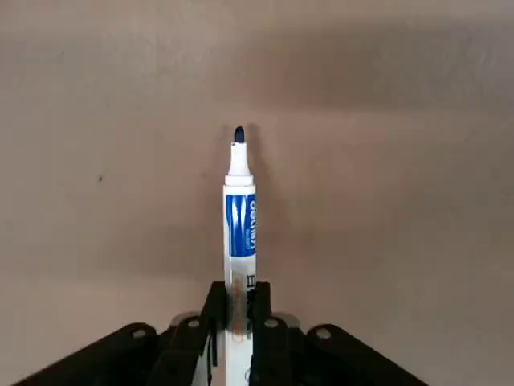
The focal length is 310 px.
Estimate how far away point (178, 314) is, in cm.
20.6
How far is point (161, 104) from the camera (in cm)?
15.4
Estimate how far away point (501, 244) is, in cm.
16.6
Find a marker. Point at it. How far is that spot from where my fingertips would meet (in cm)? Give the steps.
Where the fingertips would meet: at (241, 298), depth: about 15.6 cm
Marker: at (239, 205), depth: about 13.4 cm
Forward = object depth - fingertip depth = 13.4 - 15.6 = -2.2 cm
Right of the fingertips: about 0.0 cm
Down from the fingertips: about -4.7 cm
Distance = sqrt(forward^2 + right^2 + down^2) = sqrt((-2.2)^2 + 0.0^2 + (-4.7)^2) = 5.2 cm
